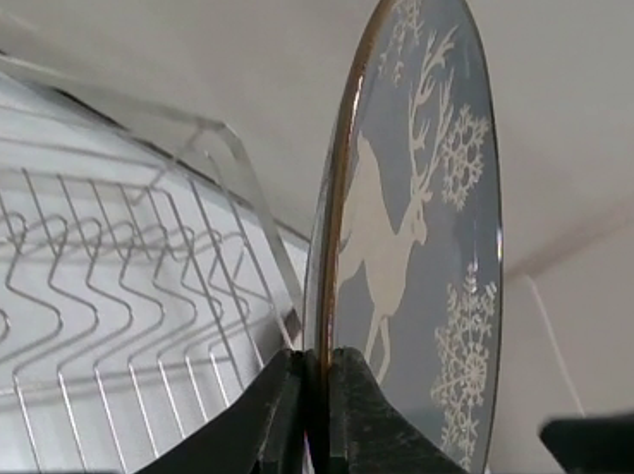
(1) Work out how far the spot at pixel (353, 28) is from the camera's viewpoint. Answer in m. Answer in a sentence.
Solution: The camera is separated from the spot at pixel (353, 28) by 0.643 m.
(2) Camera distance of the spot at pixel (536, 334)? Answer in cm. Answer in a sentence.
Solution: The spot at pixel (536, 334) is at a depth of 102.4 cm.
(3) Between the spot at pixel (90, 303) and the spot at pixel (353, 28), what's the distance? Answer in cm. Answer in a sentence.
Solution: The actual distance between the spot at pixel (90, 303) and the spot at pixel (353, 28) is close to 34.5 cm.
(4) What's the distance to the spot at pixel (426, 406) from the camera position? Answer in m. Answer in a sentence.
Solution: Relative to the camera, the spot at pixel (426, 406) sits at a depth of 0.227 m.
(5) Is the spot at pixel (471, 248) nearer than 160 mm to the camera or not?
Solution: nope
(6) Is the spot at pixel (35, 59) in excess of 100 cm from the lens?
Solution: nope
